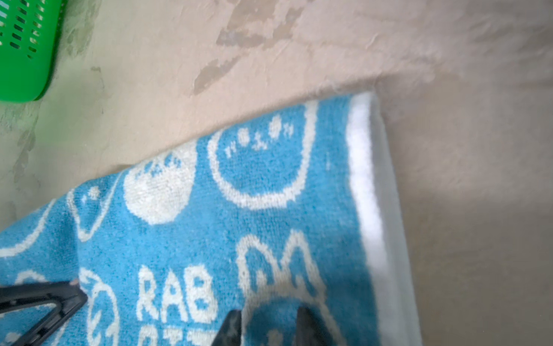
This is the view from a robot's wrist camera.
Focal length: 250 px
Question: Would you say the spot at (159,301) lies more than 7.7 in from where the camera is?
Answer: no

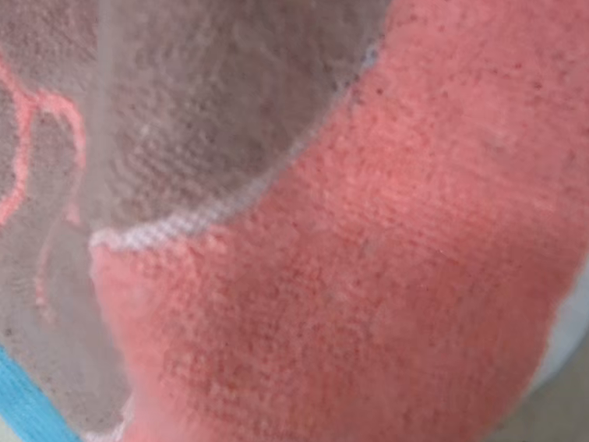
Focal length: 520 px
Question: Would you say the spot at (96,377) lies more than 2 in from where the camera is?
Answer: yes

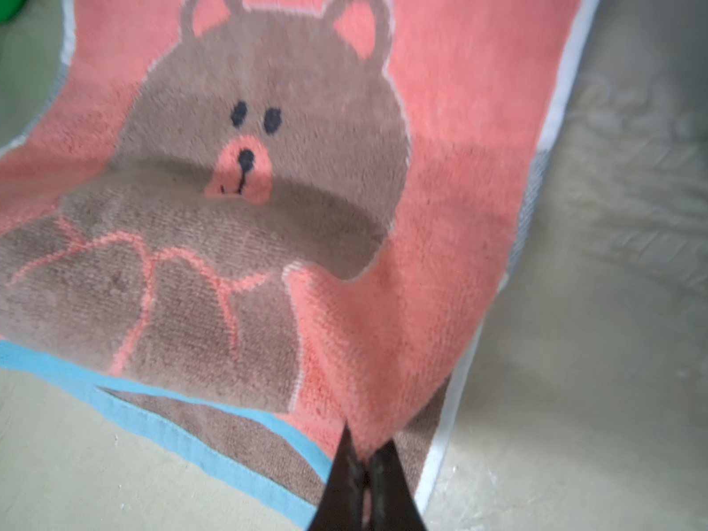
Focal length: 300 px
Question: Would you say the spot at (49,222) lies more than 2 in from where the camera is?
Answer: yes

